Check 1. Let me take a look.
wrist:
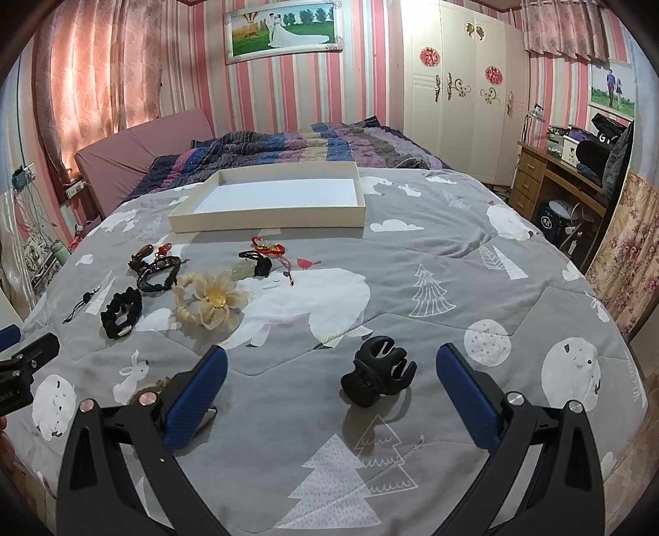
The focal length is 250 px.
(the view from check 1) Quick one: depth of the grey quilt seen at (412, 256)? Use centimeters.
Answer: 31.6 cm
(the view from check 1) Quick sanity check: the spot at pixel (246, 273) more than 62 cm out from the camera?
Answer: no
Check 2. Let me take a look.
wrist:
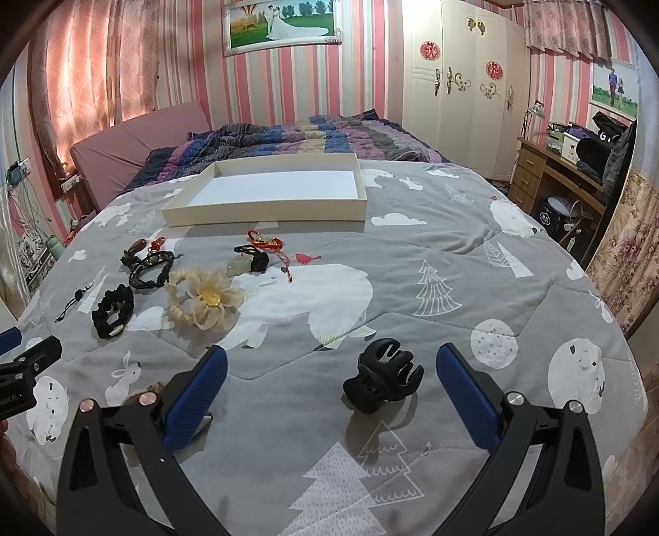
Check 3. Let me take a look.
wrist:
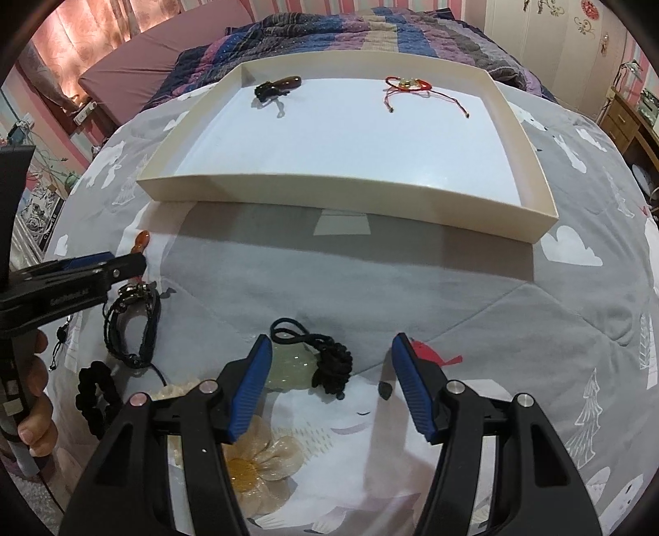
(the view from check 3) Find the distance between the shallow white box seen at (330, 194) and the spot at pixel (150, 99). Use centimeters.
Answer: 165.9 cm
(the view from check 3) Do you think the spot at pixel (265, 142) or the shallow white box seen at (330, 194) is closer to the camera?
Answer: the shallow white box seen at (330, 194)
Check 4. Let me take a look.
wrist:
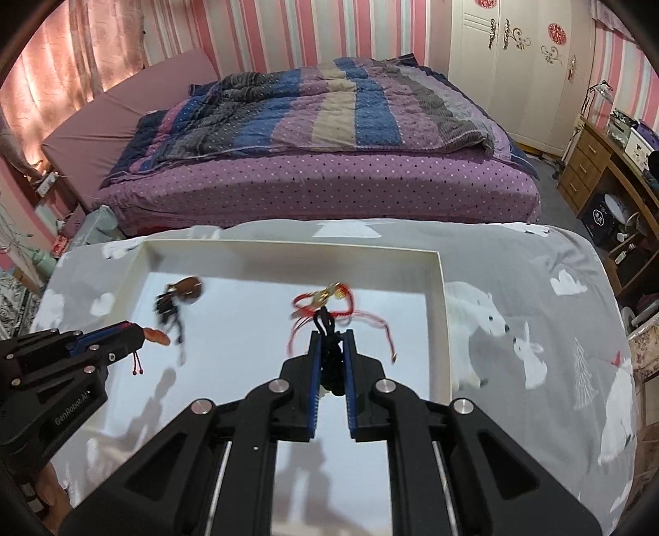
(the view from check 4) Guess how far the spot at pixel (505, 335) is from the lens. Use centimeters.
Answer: 19.1 cm
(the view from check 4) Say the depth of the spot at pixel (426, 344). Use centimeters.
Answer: 19.9 cm
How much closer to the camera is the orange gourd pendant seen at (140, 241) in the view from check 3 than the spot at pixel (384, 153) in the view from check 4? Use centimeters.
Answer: 62.4 cm
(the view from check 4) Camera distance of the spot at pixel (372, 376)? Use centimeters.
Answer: 8.7 cm
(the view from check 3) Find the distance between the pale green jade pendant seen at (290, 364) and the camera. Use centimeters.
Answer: 12.8 cm
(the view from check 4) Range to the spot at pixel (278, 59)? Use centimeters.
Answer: 183.1 cm
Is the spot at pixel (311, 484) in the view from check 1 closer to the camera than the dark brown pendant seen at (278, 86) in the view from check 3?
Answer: yes
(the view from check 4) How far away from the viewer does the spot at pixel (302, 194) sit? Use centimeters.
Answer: 87.0 cm
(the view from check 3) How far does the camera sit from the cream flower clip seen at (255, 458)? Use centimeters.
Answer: 9.5 cm
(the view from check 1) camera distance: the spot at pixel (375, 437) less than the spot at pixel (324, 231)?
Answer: yes
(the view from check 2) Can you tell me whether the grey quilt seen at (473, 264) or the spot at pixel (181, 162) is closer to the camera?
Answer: the grey quilt seen at (473, 264)
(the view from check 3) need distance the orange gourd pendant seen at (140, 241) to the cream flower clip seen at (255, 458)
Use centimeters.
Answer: 19.4 cm
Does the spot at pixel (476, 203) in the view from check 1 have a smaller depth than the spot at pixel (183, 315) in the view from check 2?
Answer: no
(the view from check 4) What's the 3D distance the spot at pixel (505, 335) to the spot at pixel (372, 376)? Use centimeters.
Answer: 18.2 cm
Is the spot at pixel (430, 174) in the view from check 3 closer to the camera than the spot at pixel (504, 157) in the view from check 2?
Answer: yes
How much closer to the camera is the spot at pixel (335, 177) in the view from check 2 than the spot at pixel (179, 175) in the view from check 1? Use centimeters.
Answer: 98.3 cm
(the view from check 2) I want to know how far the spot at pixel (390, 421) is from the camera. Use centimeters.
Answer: 15.6 cm
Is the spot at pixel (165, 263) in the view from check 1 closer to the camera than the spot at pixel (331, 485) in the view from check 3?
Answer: no
